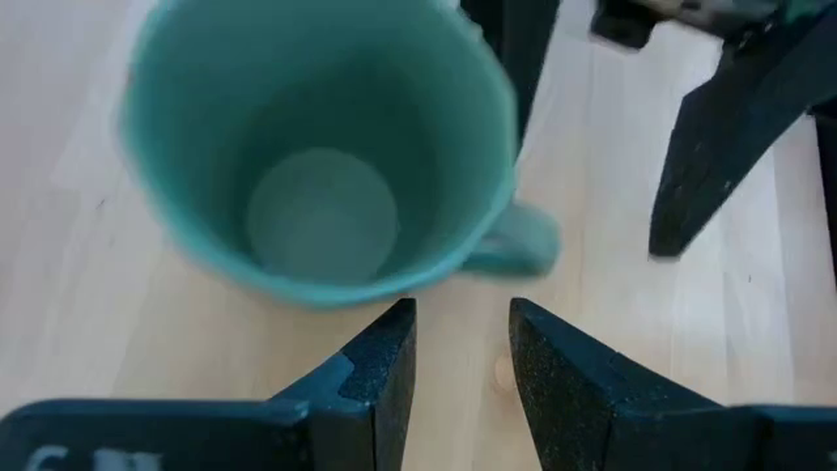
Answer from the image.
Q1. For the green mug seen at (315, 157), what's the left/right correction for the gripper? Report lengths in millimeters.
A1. left 58

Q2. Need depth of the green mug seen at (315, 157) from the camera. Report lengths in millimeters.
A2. 188

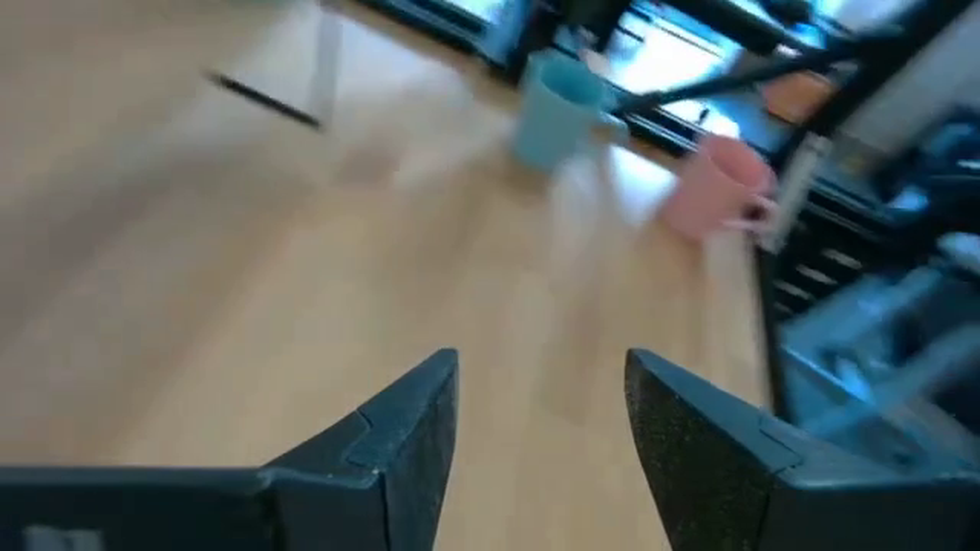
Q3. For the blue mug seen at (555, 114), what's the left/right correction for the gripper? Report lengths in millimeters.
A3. right 50

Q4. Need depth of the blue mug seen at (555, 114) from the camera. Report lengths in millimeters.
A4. 505

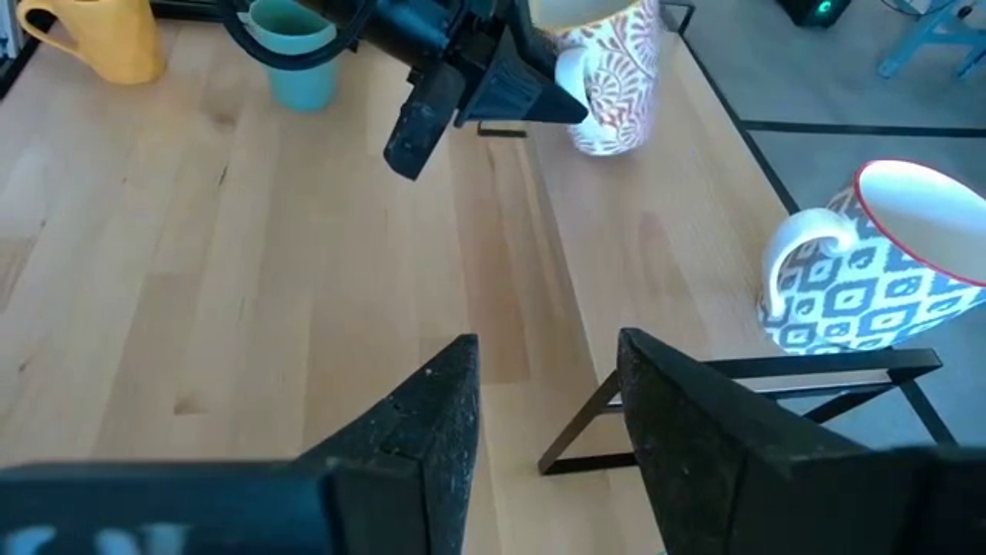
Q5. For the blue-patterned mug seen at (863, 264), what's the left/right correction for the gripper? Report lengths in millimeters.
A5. right 174

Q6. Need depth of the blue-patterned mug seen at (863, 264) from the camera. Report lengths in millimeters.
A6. 249

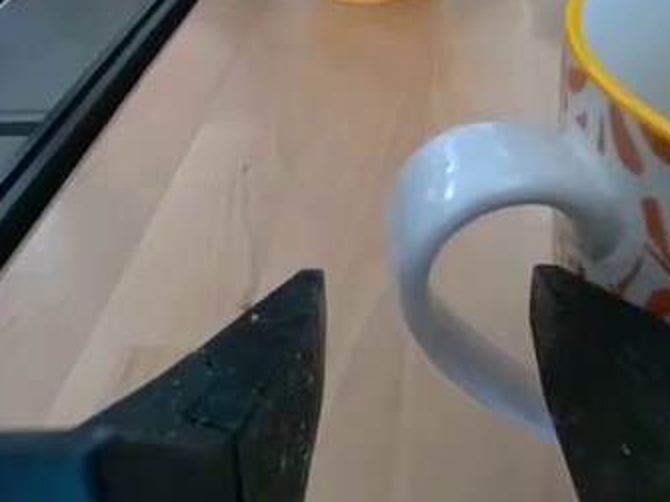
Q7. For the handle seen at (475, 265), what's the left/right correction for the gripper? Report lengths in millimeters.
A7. right 23

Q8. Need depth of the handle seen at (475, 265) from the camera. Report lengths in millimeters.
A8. 203

